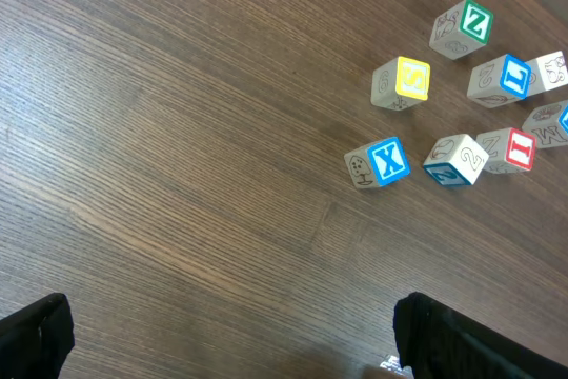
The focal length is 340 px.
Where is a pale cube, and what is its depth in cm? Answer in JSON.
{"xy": [471, 159], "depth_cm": 26.9}
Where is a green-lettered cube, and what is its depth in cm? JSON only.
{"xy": [475, 21], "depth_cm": 28.0}
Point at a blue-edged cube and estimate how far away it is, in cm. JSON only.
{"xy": [388, 161], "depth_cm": 24.8}
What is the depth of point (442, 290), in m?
0.293
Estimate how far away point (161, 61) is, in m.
0.243
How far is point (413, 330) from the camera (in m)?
0.094
